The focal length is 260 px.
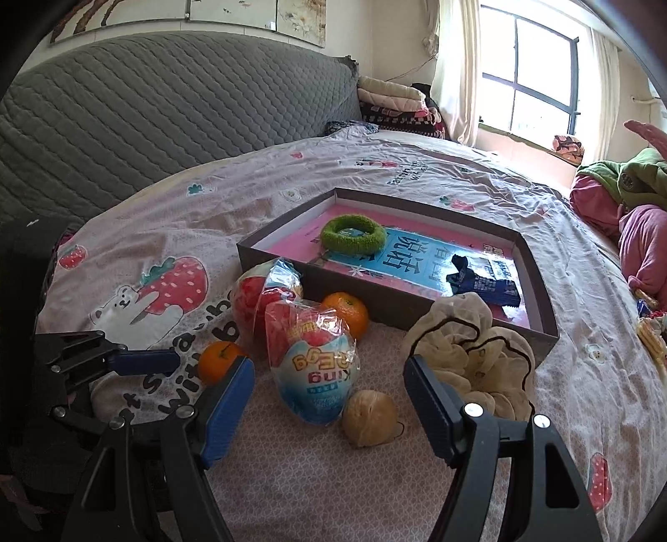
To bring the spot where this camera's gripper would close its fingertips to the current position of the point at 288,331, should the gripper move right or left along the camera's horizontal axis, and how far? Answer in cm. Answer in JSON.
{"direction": "left", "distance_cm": 2.5}

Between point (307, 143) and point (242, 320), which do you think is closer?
point (242, 320)

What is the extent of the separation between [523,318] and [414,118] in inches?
75.10

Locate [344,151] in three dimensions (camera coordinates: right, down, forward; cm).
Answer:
(4.1, -43.9, 71.3)

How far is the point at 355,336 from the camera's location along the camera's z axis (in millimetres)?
183

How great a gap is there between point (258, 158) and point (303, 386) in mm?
704

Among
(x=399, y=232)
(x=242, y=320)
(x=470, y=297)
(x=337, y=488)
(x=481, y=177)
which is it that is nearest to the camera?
(x=337, y=488)

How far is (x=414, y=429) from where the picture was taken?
0.137 m

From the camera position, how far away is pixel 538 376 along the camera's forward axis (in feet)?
0.498

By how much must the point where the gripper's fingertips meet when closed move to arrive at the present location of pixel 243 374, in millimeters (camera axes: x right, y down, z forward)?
(-40, 0, -26)

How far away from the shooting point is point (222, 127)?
699 millimetres

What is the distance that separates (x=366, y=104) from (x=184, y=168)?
1573 millimetres

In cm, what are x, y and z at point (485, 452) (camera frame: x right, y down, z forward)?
(4.3, 4.5, 5.2)

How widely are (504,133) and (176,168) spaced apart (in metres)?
2.957

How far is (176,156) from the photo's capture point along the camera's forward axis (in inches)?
23.25

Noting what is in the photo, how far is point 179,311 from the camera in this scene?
0.209 m

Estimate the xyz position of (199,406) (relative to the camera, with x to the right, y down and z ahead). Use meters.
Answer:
(-0.046, 0.041, 0.075)

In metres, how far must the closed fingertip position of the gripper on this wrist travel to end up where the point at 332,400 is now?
0.023

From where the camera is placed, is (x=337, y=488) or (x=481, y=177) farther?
(x=481, y=177)

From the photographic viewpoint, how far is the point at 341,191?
0.398m

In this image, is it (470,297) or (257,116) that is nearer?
(470,297)

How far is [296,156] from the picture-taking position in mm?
654

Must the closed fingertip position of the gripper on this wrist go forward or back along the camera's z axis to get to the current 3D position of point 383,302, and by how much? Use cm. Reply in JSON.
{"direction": "forward", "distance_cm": 6.4}

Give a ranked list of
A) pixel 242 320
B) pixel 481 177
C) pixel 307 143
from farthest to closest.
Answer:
pixel 307 143
pixel 481 177
pixel 242 320

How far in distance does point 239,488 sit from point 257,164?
0.682 meters

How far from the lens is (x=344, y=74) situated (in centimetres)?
126.9

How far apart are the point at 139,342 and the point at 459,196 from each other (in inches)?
23.42
